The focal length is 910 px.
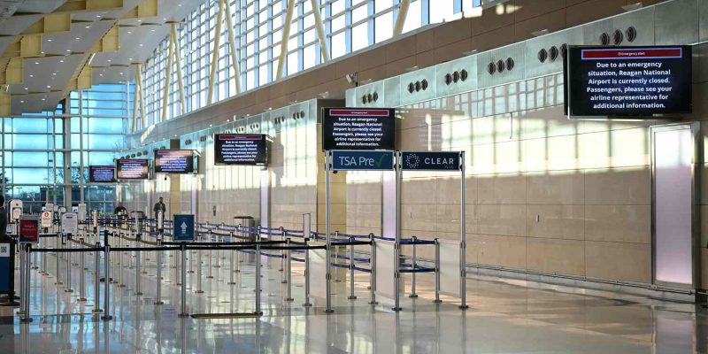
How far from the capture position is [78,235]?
2805 cm

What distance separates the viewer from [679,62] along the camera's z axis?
14.3 metres

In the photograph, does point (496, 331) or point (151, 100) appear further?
point (151, 100)

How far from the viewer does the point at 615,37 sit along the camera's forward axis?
52.5 feet

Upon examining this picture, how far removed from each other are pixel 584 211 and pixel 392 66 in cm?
971

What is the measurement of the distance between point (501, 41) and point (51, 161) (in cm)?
5833

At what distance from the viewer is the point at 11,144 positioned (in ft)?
228

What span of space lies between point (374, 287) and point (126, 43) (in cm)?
4524

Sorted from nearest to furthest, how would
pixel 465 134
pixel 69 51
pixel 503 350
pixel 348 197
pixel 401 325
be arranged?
pixel 503 350 < pixel 401 325 < pixel 465 134 < pixel 348 197 < pixel 69 51

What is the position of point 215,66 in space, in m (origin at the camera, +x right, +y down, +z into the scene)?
(-7.45, -5.93, 48.97)

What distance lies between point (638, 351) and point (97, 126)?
67418mm

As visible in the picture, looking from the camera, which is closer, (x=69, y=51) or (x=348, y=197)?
(x=348, y=197)

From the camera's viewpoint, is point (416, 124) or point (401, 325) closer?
point (401, 325)

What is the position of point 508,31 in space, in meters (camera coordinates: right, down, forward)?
(3.27, -3.08, 19.27)

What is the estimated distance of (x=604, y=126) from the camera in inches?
649

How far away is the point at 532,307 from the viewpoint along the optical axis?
14.1 metres

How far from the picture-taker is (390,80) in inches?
1004

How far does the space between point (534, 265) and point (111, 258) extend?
541 inches

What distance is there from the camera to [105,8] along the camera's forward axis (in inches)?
1193

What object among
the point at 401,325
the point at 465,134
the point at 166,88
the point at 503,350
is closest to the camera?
the point at 503,350

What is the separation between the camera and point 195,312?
13.4 metres

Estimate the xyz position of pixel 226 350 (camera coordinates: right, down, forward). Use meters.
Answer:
(-1.38, 1.88, 9.85)

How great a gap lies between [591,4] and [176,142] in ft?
135
